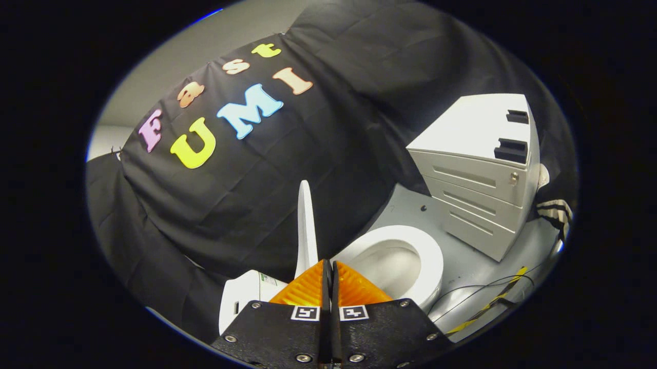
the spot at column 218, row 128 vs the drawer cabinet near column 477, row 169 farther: The spot at column 218, row 128.
